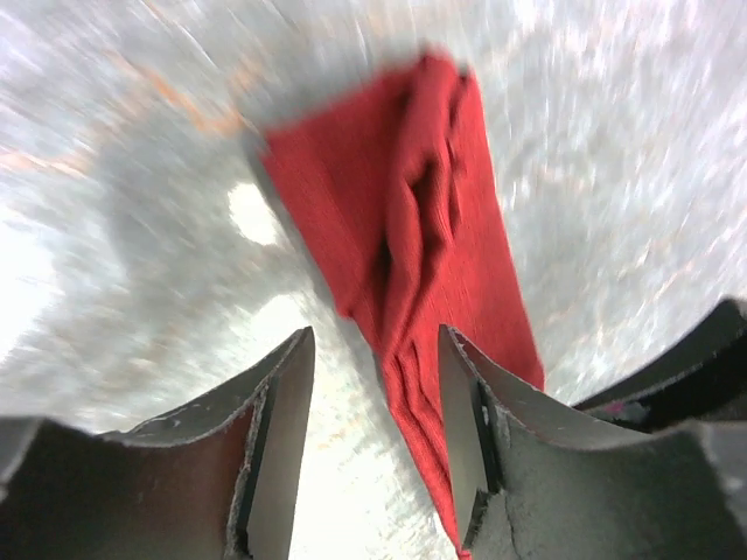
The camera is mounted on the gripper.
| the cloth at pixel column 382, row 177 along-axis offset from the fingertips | 5 centimetres |
